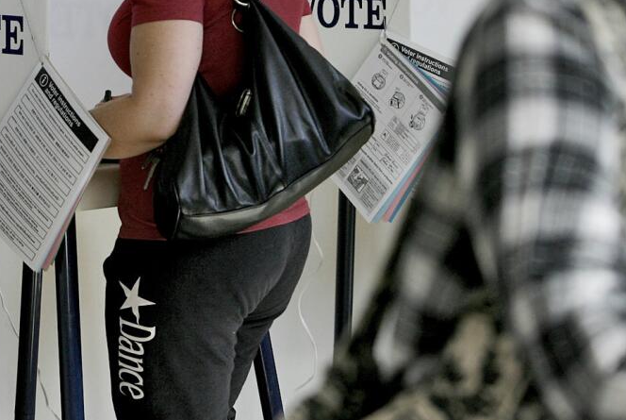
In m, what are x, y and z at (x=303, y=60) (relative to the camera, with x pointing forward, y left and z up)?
(5.34, 0.02, 0.24)

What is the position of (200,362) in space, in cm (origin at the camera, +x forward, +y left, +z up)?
(527, 18, -24)

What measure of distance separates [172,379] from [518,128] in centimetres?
307

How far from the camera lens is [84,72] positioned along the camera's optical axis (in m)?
6.39

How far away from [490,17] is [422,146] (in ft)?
14.5

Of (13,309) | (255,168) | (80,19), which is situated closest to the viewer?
(255,168)

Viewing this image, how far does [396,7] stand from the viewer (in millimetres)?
6742

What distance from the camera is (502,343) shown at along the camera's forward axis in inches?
91.0

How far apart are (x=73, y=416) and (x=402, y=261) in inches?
132

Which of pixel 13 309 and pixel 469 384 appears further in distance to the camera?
pixel 13 309

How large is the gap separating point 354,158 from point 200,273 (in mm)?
1470

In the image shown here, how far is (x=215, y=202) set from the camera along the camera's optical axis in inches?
207

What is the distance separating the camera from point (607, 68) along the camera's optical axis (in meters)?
2.26

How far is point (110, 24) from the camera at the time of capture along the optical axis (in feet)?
19.4

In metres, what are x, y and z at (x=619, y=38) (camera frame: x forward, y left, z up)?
(2.29, -0.21, 0.12)

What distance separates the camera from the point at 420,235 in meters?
2.40

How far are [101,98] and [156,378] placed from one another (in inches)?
55.0

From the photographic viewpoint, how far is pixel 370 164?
6.73 m

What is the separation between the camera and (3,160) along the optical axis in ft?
18.9

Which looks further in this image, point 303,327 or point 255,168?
point 303,327

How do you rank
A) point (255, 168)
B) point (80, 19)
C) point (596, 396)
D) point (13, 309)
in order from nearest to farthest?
point (596, 396) → point (255, 168) → point (80, 19) → point (13, 309)

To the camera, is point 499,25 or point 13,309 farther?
point 13,309

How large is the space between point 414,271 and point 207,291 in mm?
2944
